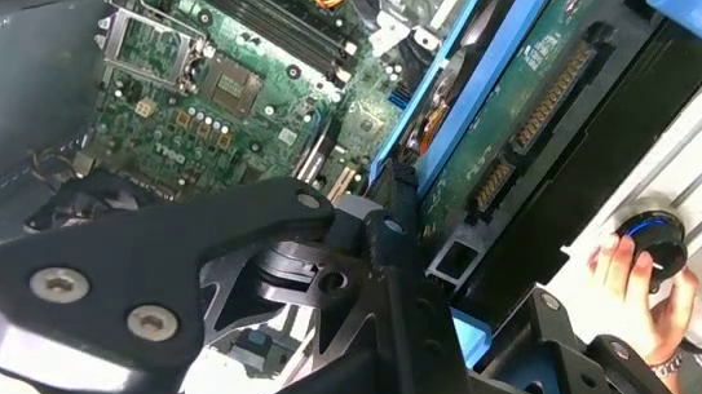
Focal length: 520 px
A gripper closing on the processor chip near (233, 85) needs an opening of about 40 millimeters.
